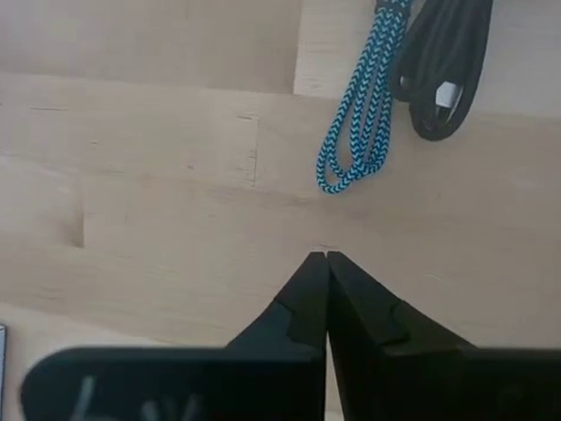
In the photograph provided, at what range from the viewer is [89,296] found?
22.7 cm

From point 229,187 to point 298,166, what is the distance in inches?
1.44

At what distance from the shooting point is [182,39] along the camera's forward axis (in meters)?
0.183

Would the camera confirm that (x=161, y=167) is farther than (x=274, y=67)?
Yes

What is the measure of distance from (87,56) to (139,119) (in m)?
0.043

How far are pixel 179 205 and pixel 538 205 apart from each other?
6.48 inches

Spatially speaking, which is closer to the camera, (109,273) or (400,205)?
(400,205)

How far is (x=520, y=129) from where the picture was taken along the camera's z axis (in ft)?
0.491

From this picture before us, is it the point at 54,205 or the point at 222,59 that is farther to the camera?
the point at 54,205

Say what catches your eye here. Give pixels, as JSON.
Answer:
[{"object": "teal braided cable", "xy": [357, 111]}]

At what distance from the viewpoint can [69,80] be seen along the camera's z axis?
0.204m

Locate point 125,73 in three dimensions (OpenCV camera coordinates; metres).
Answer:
(-0.078, -0.069, 0.194)

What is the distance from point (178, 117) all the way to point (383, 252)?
0.389 feet

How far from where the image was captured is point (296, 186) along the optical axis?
7.08 inches

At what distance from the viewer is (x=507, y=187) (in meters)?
0.155

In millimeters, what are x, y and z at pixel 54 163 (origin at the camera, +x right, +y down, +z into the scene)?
(-127, -27, 217)

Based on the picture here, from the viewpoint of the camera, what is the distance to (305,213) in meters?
0.181

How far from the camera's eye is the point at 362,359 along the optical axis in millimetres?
73
